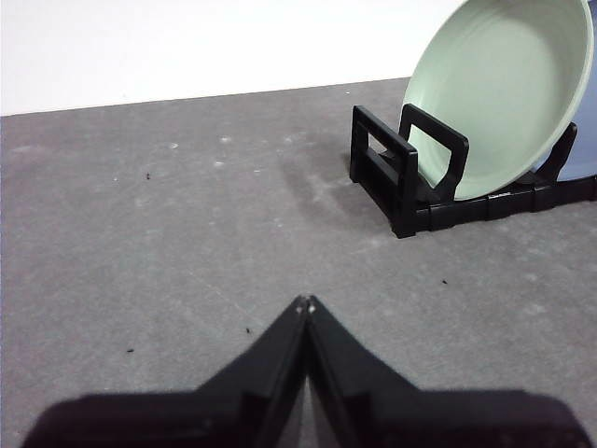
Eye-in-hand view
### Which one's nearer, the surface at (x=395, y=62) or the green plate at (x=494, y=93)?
the green plate at (x=494, y=93)

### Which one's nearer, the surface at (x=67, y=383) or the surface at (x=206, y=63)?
the surface at (x=67, y=383)

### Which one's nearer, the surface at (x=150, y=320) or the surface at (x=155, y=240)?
the surface at (x=150, y=320)

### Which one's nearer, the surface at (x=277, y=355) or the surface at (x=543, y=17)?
the surface at (x=277, y=355)

